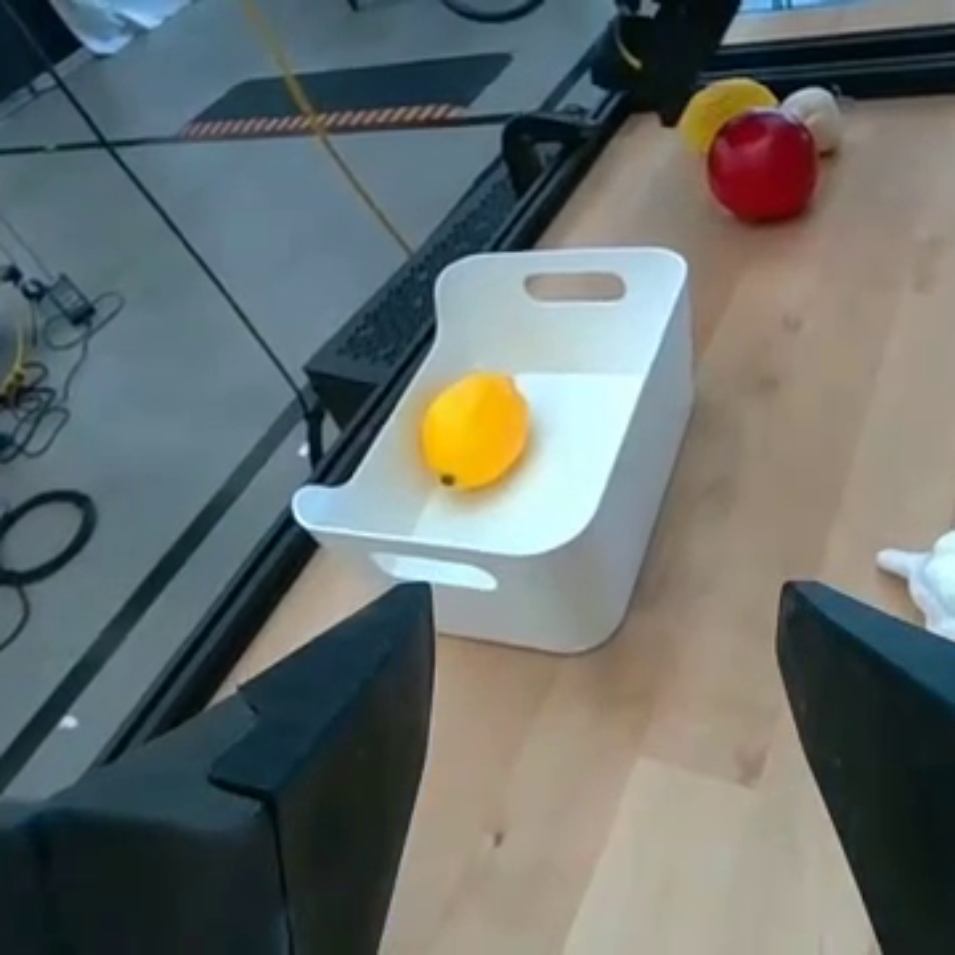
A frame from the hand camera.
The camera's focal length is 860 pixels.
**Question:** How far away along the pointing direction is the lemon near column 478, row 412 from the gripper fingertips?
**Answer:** about 323 millimetres

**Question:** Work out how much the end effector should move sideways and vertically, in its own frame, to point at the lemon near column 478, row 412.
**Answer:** left 37 millimetres; down 57 millimetres

